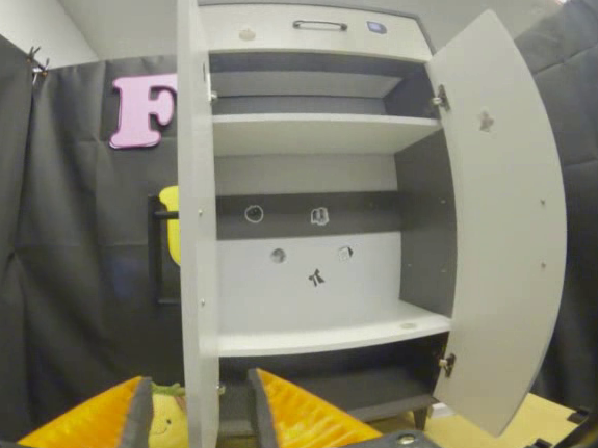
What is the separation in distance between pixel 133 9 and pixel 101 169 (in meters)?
1.699

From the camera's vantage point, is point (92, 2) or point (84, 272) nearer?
point (84, 272)

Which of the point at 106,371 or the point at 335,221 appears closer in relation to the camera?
the point at 335,221

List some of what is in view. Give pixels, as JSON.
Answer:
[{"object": "stickers", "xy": [317, 279]}, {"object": "small yellow toy", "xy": [162, 420]}]

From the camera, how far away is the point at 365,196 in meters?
0.684

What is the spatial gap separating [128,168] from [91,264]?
13.53 inches

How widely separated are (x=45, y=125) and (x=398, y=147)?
1.008 metres

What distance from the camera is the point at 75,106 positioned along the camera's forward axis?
81.9 cm

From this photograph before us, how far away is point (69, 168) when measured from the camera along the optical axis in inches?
31.42

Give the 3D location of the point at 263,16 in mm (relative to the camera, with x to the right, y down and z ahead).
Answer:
(-26, -358, 418)

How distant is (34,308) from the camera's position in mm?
733

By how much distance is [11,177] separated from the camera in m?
0.721

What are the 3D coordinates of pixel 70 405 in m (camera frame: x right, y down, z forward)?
(-0.684, 0.718, 0.753)

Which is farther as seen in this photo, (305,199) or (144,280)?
(144,280)

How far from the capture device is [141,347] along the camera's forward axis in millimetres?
850

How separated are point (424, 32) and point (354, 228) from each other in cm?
44.7

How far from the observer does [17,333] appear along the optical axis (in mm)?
687

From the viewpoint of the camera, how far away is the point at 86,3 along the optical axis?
1.404m
